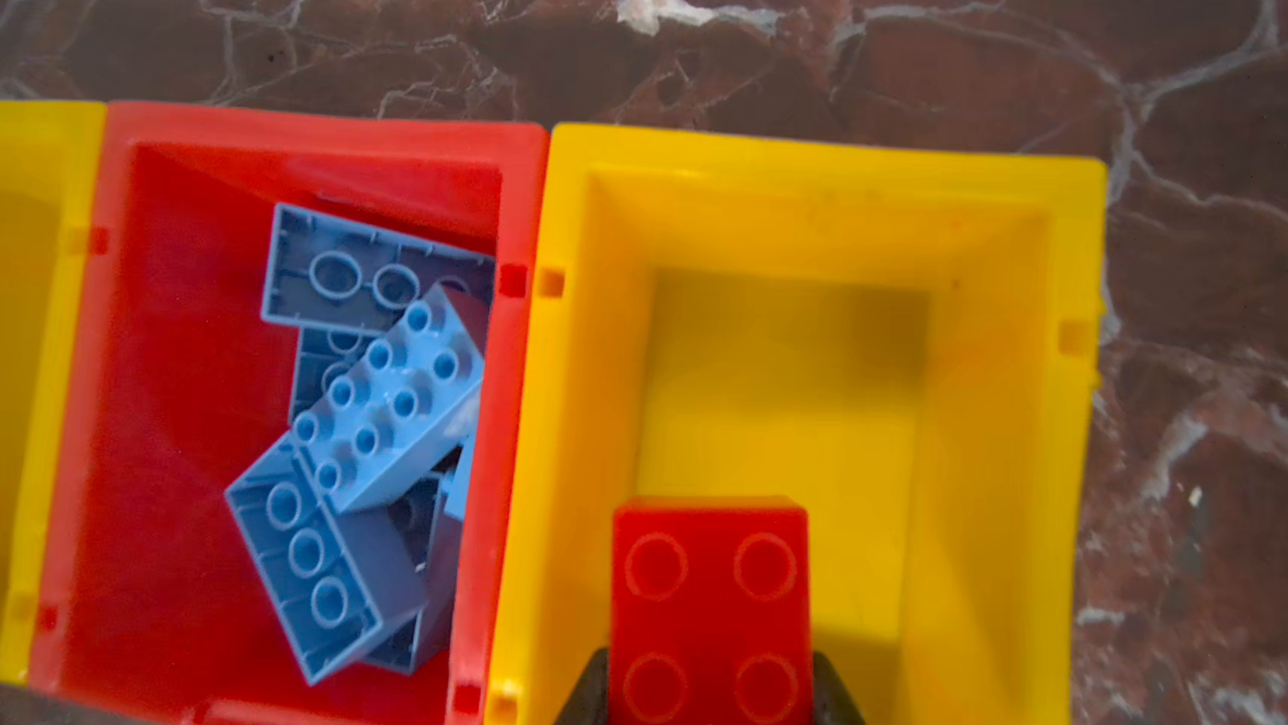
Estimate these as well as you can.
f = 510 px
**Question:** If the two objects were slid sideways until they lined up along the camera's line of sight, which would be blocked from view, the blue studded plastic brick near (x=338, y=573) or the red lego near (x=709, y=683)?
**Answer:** the blue studded plastic brick

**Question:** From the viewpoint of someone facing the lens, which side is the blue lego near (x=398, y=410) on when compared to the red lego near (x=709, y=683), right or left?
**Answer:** right

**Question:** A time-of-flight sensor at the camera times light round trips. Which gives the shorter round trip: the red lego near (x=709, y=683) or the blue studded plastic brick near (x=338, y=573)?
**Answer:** the red lego

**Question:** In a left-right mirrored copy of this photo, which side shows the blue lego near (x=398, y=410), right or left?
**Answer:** right

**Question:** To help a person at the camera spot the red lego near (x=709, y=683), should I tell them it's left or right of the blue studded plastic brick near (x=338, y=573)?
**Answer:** right

